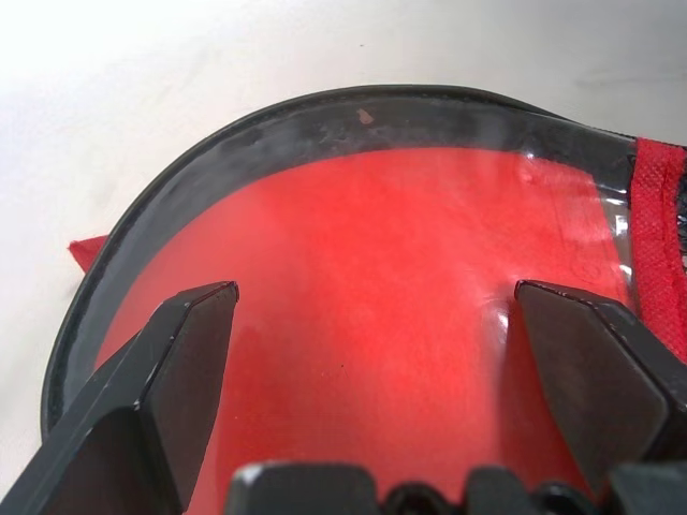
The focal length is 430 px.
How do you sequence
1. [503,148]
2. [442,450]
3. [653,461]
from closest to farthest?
[653,461], [442,450], [503,148]

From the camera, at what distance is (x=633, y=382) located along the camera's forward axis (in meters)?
0.064

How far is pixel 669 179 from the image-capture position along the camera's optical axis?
0.360 feet

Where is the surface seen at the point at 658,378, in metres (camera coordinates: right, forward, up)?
(0.046, 0.061, -0.017)

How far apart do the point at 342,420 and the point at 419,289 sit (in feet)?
0.126

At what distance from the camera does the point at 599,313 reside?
0.241 feet

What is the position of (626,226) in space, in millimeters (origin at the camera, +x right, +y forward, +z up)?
(75, 111, 9)

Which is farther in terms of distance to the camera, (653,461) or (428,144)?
(428,144)

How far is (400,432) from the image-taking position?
0.095 meters

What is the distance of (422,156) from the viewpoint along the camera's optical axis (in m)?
0.134

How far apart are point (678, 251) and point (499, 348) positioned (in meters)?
0.052

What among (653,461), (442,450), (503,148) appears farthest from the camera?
(503,148)

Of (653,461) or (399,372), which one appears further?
(399,372)

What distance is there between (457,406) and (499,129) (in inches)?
3.39

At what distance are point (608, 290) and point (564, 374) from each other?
36mm

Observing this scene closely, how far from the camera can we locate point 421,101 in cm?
13.9

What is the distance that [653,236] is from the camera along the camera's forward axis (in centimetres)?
10.6

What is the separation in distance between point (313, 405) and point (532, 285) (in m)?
0.059

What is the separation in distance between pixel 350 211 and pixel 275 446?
6.8cm

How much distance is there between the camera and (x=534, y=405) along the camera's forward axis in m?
0.092

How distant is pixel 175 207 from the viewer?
0.427ft

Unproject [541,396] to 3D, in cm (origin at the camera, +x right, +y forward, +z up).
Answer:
(4.4, 9.3, -3.0)

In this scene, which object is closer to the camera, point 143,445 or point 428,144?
point 143,445
